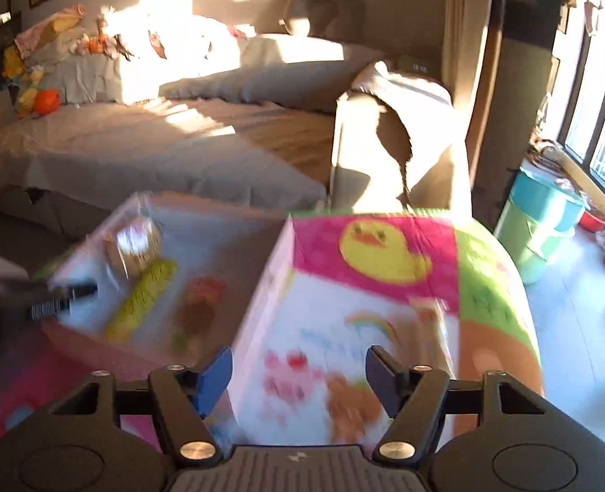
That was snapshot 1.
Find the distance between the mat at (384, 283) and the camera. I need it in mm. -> 385 mm.
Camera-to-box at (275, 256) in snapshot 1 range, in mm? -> 312 mm.
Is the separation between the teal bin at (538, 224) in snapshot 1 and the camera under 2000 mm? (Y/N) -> Y.
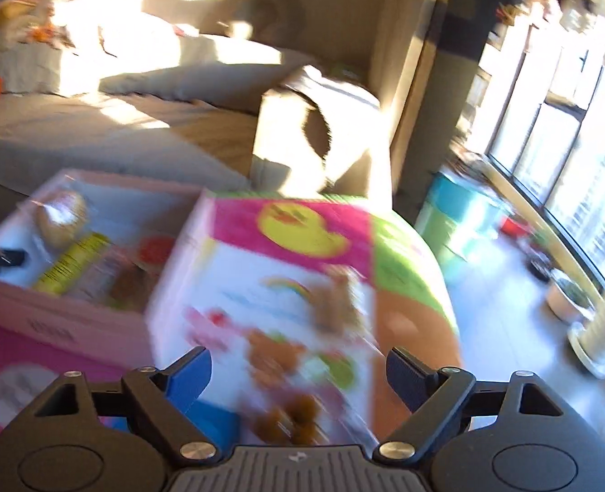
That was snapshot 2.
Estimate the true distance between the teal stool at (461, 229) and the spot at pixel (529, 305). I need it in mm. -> 732 mm.
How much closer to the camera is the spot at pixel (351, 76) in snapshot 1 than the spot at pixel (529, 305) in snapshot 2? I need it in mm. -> 407 mm.
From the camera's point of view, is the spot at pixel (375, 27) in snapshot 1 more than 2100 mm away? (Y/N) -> N.
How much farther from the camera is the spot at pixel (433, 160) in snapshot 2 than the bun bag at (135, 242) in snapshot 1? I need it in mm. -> 889 mm.
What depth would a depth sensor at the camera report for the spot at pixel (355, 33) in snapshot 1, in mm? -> 1142 mm.
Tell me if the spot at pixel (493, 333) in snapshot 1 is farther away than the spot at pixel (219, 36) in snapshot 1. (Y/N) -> N.
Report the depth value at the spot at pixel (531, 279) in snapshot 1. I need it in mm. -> 1222 mm.
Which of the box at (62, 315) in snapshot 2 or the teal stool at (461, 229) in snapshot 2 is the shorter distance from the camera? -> The box.
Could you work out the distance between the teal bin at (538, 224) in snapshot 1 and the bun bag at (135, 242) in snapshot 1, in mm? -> 1303 mm.
